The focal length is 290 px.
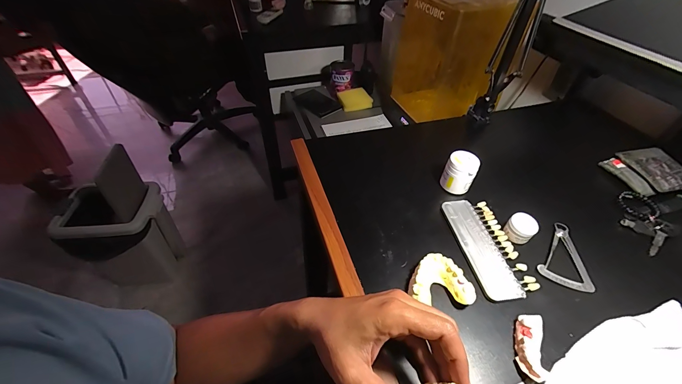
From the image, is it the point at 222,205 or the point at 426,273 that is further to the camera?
the point at 222,205

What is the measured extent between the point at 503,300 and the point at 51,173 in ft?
6.261

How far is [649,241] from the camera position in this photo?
0.401 meters

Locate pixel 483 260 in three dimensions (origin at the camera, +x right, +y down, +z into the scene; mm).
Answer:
(177, 85, 362)

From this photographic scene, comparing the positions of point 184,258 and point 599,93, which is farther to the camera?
point 184,258

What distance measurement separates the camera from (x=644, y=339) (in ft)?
0.961

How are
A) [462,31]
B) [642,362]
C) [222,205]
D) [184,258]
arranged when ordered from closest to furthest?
[642,362] → [462,31] → [184,258] → [222,205]

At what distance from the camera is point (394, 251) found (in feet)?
1.233

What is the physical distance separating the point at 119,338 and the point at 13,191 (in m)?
1.778

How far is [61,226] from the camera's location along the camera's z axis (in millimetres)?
895

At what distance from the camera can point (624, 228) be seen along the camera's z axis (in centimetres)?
42.0

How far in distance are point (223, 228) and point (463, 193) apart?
1145 mm

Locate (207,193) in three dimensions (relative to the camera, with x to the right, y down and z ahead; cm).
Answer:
(-68.9, 0.6, 151.1)

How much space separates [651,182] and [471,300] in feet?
1.295

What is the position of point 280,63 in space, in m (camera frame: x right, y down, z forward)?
(-0.217, -0.460, 1.048)

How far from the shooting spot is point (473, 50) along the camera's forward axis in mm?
738

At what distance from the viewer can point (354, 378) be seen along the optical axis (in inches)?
9.00

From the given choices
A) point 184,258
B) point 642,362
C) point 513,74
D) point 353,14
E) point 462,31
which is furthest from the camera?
point 184,258

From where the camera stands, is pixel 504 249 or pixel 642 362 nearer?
pixel 642 362

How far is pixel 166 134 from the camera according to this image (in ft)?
6.707

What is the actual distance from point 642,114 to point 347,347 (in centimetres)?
74.2

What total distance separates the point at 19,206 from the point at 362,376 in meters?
2.051

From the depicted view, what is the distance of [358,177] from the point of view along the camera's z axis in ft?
1.951
